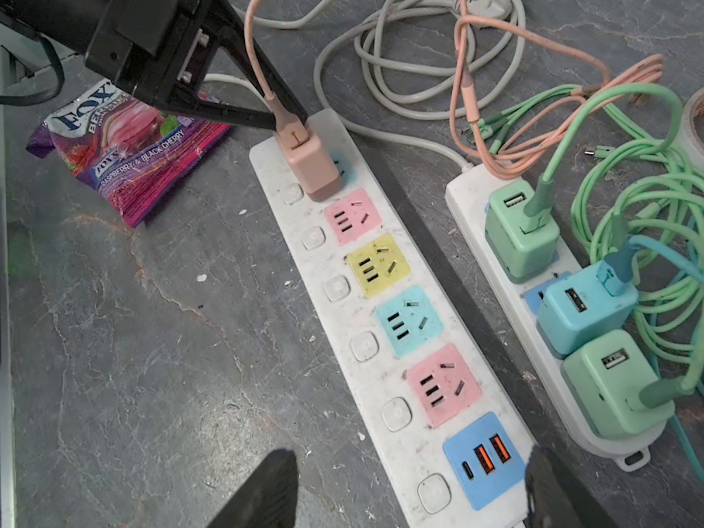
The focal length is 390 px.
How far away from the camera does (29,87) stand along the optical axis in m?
0.494

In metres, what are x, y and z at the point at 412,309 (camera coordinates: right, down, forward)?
(0.040, 0.026, 0.247)

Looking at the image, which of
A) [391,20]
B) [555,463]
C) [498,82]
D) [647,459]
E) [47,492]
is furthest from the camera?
[391,20]

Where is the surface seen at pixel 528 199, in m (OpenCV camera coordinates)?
(0.100, -0.034, 0.206)

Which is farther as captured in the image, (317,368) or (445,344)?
(317,368)

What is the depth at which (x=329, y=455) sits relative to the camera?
0.255 meters

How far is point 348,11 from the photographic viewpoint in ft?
1.397

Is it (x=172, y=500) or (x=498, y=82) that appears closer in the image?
(x=172, y=500)

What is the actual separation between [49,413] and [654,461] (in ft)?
1.319

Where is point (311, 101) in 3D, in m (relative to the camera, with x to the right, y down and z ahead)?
(-0.036, -0.146, 0.386)

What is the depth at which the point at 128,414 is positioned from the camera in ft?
0.992

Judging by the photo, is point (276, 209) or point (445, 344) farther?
point (276, 209)

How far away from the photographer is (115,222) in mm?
380

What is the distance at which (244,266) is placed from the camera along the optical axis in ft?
1.076

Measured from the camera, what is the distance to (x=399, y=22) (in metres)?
0.403

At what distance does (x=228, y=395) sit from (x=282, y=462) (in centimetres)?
21.3

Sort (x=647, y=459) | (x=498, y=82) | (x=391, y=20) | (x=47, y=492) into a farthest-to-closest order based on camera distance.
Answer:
(x=391, y=20) → (x=498, y=82) → (x=47, y=492) → (x=647, y=459)

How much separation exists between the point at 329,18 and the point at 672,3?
343 millimetres

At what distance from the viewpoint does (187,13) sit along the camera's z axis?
216mm

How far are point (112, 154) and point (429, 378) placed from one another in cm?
31.8

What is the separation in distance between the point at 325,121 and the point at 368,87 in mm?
77

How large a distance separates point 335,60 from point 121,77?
0.790 ft

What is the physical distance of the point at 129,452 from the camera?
0.953 feet
